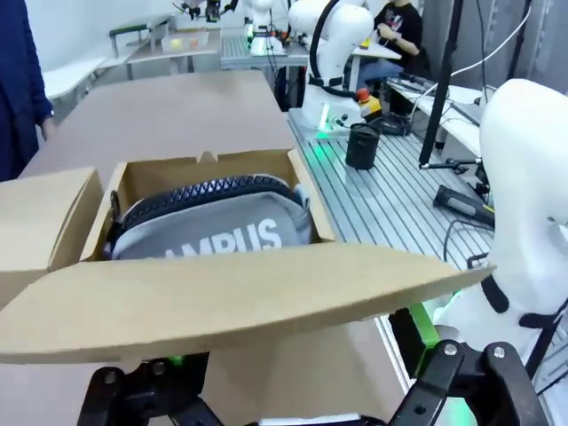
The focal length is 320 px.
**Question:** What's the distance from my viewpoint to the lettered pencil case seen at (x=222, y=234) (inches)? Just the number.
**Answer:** 12.9

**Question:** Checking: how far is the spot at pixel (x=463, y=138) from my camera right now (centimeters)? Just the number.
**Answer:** 80.1

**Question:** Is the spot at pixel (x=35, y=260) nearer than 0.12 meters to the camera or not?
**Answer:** No.

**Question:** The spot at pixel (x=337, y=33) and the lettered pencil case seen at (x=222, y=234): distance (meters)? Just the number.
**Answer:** 0.687

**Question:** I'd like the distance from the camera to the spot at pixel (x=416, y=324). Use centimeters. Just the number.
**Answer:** 10.7

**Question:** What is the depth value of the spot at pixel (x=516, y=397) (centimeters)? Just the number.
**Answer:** 6.3

